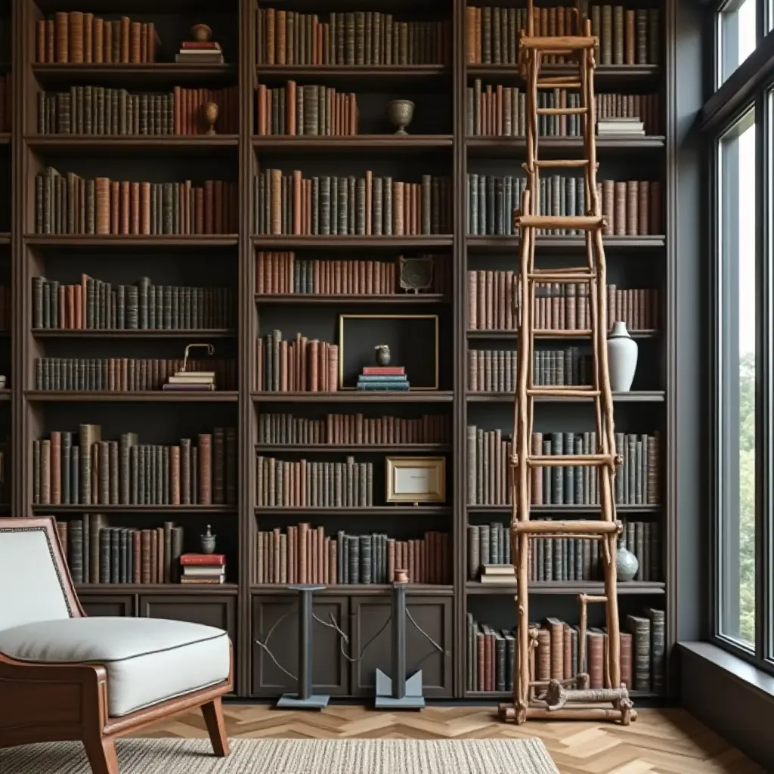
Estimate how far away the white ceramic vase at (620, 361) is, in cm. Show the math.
Edge pixels: (622, 321), (622, 393)
True size: about 32.1 cm
Size in the image = 393 - 321 = 72 px
Focal length: about 940 px
Depth = focal length * true size / size in the image = 940 * 32.1 / 72 = 419.1 cm
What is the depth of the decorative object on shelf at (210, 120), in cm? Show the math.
Edge pixels: (210, 101), (210, 135)
True size: about 15.5 cm
Size in the image = 135 - 101 = 34 px
Depth = focal length * true size / size in the image = 940 * 15.5 / 34 = 428.5 cm
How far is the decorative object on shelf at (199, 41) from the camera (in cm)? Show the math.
Edge pixels: (175, 56), (223, 56)
True size: about 22.1 cm
Size in the image = 223 - 175 = 48 px
Depth = focal length * true size / size in the image = 940 * 22.1 / 48 = 432.8 cm
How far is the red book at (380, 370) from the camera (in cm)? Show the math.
Edge pixels: (361, 371), (405, 371)
True size: about 19.7 cm
Size in the image = 405 - 361 = 44 px
Depth = focal length * true size / size in the image = 940 * 19.7 / 44 = 420.9 cm
